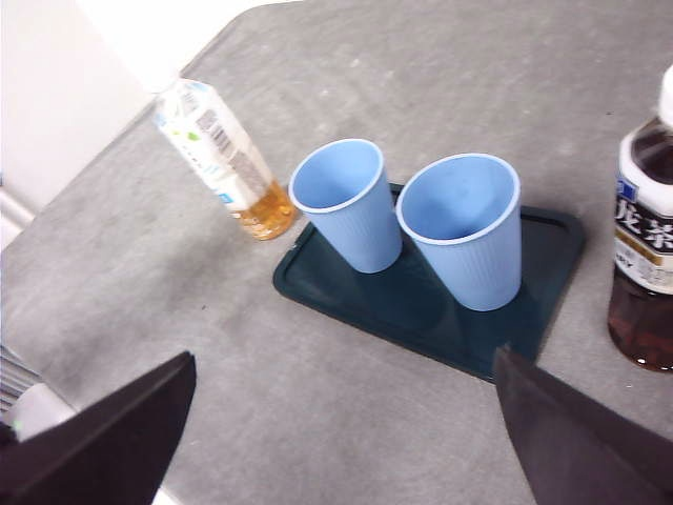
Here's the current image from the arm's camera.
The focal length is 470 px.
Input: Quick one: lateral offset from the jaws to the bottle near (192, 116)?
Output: left: 131 millimetres
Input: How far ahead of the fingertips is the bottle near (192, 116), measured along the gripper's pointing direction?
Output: 321 millimetres
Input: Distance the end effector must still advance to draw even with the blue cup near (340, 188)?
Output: 317 millimetres
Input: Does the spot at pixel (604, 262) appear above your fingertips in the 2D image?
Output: yes
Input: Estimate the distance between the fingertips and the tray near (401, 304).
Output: 297 millimetres
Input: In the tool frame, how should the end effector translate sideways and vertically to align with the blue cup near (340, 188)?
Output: left: 4 millimetres, down: 31 millimetres
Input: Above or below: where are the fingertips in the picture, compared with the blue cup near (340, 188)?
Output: below
